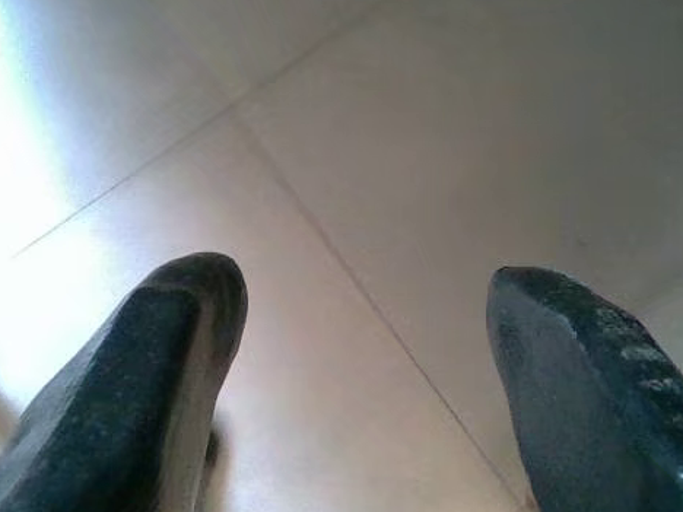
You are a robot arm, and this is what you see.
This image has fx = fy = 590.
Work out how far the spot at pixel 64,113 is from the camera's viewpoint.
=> 631 millimeters
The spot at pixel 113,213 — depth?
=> 633 millimeters
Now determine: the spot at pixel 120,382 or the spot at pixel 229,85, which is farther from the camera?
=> the spot at pixel 229,85
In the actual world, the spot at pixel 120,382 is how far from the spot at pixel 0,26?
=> 719 millimeters
